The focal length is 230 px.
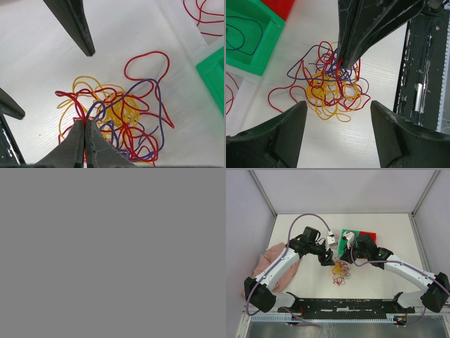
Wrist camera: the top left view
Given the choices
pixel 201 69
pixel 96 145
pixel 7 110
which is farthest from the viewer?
pixel 201 69

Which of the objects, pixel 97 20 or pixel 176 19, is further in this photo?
pixel 97 20

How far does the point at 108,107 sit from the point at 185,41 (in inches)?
5.50

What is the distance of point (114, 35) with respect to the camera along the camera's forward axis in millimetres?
374

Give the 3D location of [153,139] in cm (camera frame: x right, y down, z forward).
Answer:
(5.8, 8.1, 32.9)

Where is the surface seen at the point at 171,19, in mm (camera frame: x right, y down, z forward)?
(89, -97, 361)

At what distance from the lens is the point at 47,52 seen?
391mm

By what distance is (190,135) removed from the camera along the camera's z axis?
32.2 centimetres

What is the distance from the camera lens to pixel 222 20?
0.344 m

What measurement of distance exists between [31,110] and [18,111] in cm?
24.1

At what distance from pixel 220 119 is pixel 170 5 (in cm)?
17.0

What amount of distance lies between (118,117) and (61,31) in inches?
7.13

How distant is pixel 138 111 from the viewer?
0.340 m

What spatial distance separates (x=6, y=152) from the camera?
0.367m

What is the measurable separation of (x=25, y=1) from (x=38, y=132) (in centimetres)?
24.7

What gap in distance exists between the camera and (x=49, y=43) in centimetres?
39.4

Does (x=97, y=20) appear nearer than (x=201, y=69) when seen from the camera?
No

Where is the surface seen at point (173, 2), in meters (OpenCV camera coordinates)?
(0.082, -0.110, 0.323)

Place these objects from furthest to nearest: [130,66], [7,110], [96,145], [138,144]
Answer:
[130,66], [138,144], [7,110], [96,145]

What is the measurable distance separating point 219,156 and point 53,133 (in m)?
0.244

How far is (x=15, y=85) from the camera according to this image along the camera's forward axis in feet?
1.283

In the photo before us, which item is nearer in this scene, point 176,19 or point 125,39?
point 176,19

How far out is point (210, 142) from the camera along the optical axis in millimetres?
316
